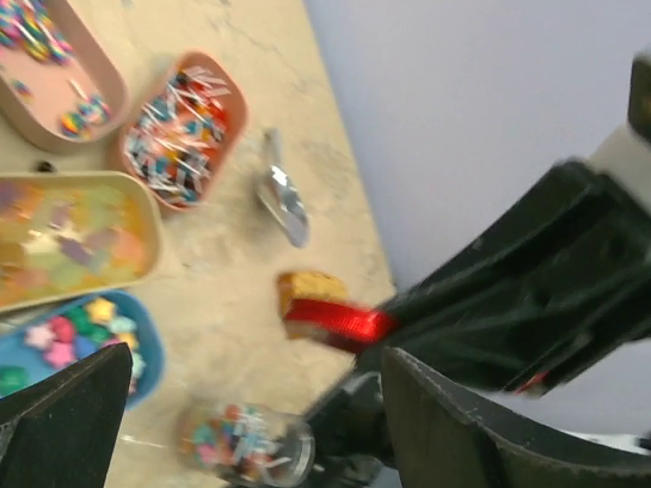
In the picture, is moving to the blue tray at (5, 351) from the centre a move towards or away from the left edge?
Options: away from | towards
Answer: towards
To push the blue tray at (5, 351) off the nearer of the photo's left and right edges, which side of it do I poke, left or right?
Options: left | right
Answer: right
